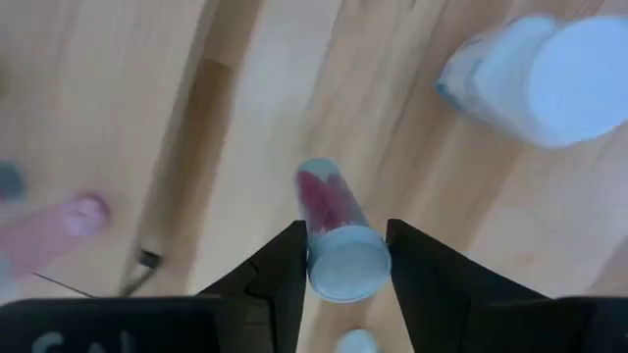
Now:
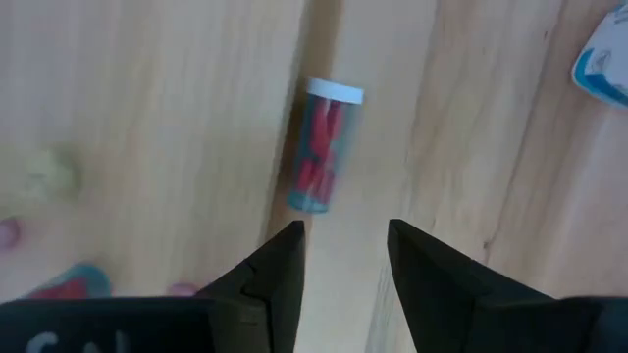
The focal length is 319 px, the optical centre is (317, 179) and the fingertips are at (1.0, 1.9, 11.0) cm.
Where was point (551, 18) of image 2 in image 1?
[426, 36]
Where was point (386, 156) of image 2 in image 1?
[287, 116]
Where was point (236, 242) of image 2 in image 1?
[138, 166]
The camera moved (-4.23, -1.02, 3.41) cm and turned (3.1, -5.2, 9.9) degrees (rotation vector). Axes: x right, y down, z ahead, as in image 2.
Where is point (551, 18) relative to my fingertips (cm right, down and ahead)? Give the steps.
Same point in image 1: (426, 36)
Lens distortion: small
Without the rotation = (426, 36) rotated by (-3.1, 5.2, -9.9) degrees = (431, 33)
Shift in x = 431 - 551 = -120 px
Pixels from centre = 431 - 317 = 114 px
Depth = (focal length * move right - pixels from centre * move ahead) / shift = (319 * (-4.23) - 114 * 3.41) / (-120) = (-1349.37 - 388.74) / (-120) = -1738.11 / (-120) = 14.5 cm
Right of the camera: about 10.8 cm
Down from the camera: about -7.5 cm
From the fingertips = (right, down, depth) - fingertips = (10.8, -7.5, 14.5) - (1.0, 1.9, 11.0) = (9.8, -9.4, 3.5) cm
Between the fingers? no
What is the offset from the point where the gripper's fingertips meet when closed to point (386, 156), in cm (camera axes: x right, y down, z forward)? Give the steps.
Same point in image 1: (287, 116)
Lens distortion: small
Without the rotation = (287, 116) rotated by (-3.1, 5.2, -9.9) degrees = (307, 138)
Shift in x = 307 - 386 = -79 px
Pixels from centre = 307 - 317 = -10 px
Depth = (focal length * move right - pixels from centre * move ahead) / shift = (319 * (-4.23) - (-10) * 3.41) / (-79) = (-1349.37 - (-34.1)) / (-79) = -1315.27 / (-79) = 16.6 cm
Right of the camera = (x - centre x) * depth / focal length = (386 - 317) * 16.6 / 319 = 3.6 cm
Down from the camera = (y - centre y) * depth / focal length = (156 - 179) * 16.6 / 319 = -1.2 cm
From the fingertips = (right, down, depth) - fingertips = (3.6, -1.2, 16.6) - (1.0, 1.9, 11.0) = (2.6, -3.1, 5.6) cm
Between the fingers? no
